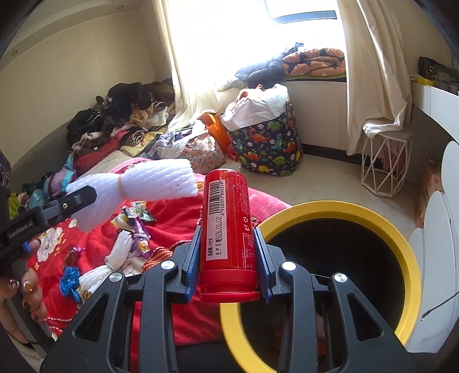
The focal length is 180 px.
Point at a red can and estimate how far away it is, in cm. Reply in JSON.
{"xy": [228, 262], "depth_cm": 8.6}
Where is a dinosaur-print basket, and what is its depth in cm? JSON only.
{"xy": [268, 147], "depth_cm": 110.9}
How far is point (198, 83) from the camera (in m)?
1.536
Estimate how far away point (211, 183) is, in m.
0.122
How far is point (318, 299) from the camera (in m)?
0.062
